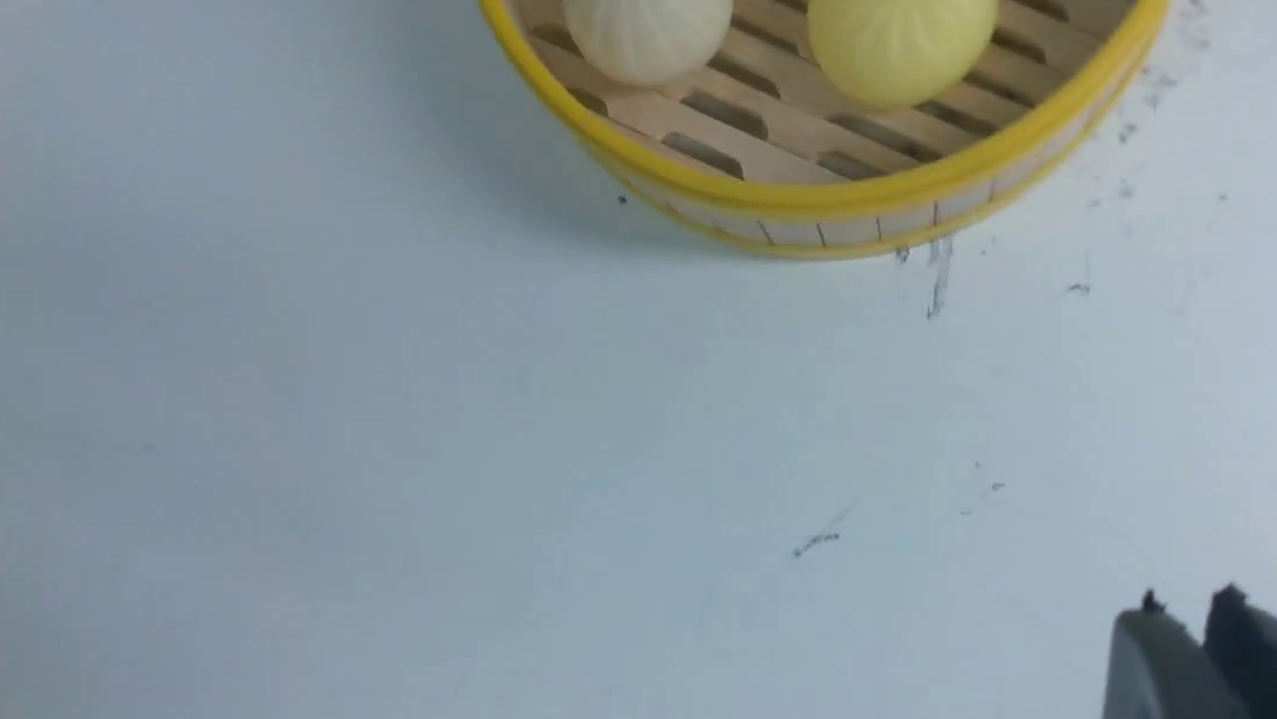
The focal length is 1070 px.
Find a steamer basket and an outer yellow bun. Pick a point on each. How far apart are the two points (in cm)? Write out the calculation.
Steamer basket: at (791, 172), depth ≈ 33.7 cm
Outer yellow bun: at (900, 39), depth ≈ 30.7 cm
Gap in the image plane ≈ 4.3 cm
Depth gap = 33.7 - 30.7 = 3.0 cm
Straight-line distance = √(gap in the image plane² + depth gap²) = √(4.3² + 3.0²) = 5.2 cm
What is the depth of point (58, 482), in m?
0.431
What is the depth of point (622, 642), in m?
0.374
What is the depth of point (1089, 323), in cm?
34.8
